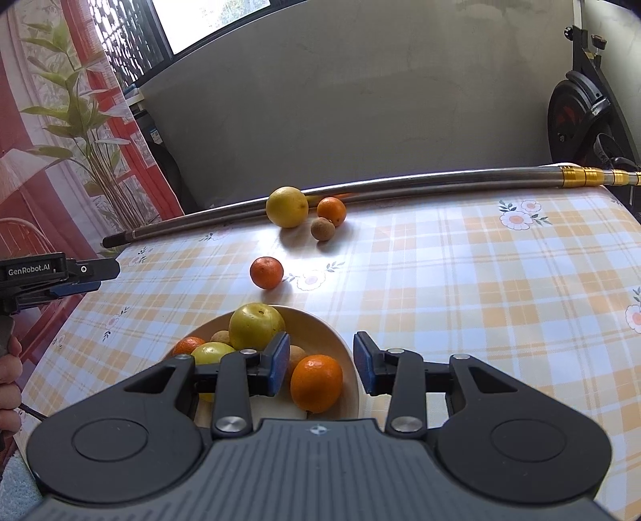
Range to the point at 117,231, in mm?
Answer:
The camera is separated from the point at 117,231 by 840 millimeters.
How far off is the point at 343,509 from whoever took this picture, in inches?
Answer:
The distance between the lens and the point at 343,509 is 1.4 inches.
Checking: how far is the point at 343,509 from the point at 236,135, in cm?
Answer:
The actual distance between the point at 343,509 and the point at 236,135 is close to 161.3 centimeters.
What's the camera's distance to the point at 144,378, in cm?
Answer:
Measured from the camera, the point at 144,378 is 7.1 centimeters away.
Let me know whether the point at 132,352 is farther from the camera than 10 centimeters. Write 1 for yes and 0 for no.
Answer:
1
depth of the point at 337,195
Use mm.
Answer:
The distance from the camera to the point at 337,195 is 409 millimeters.
